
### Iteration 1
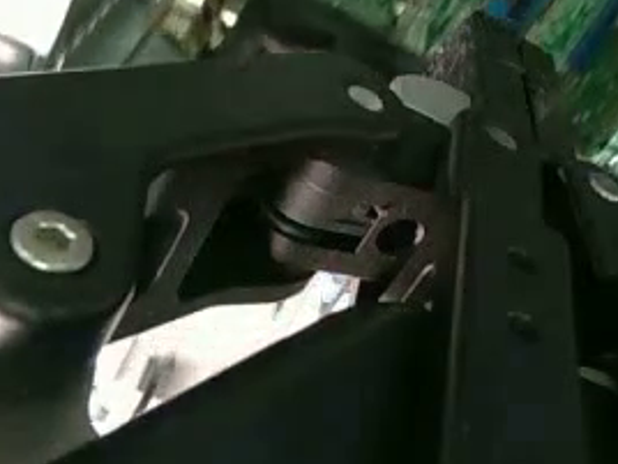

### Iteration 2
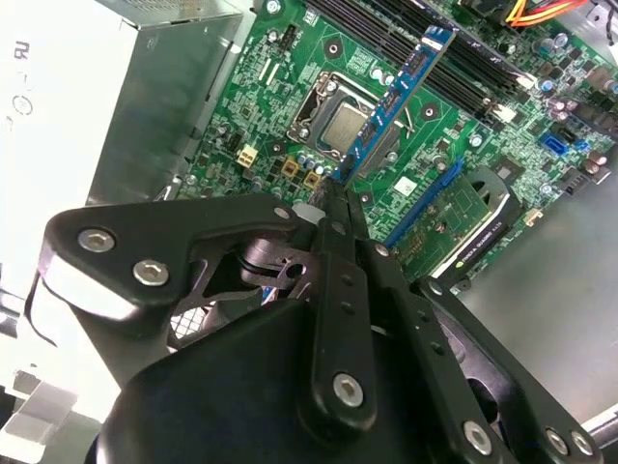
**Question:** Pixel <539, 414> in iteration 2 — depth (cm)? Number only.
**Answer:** 8.7

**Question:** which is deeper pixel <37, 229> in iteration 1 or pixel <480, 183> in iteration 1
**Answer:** pixel <480, 183> in iteration 1

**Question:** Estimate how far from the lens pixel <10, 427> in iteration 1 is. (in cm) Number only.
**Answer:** 7.9

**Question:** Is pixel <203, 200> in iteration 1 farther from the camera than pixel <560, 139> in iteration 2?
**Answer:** no

